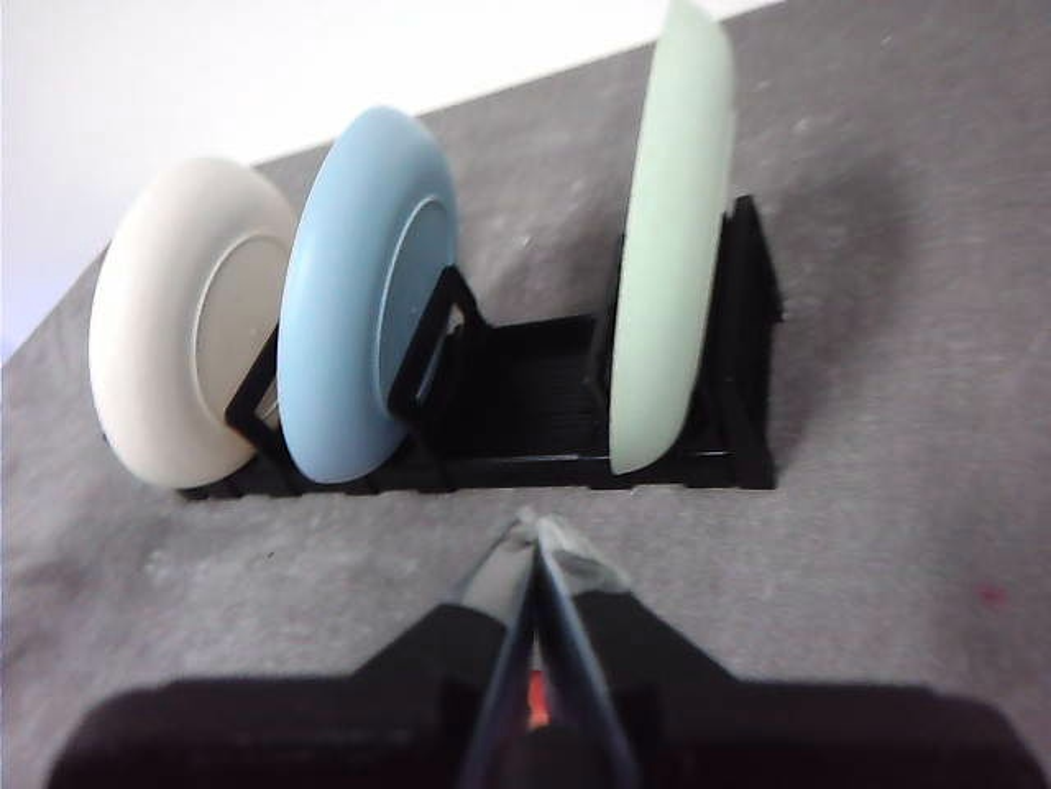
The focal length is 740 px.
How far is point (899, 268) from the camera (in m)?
0.39
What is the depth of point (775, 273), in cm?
42.9
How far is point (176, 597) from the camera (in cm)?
46.5
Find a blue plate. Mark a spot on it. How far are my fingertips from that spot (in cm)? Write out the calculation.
Where the fingertips would meet: at (537, 535), depth ≈ 13.4 cm
Blue plate: at (373, 245), depth ≈ 32.0 cm
Forward = object depth - fingertip depth = 32.0 - 13.4 = 18.6 cm
Right of the fingertips ≈ -7.1 cm
Down from the fingertips ≈ -8.9 cm
Total distance = √(forward² + right² + down²) = √(18.6² + (-7.1)² + (-8.9)²) = 21.8 cm
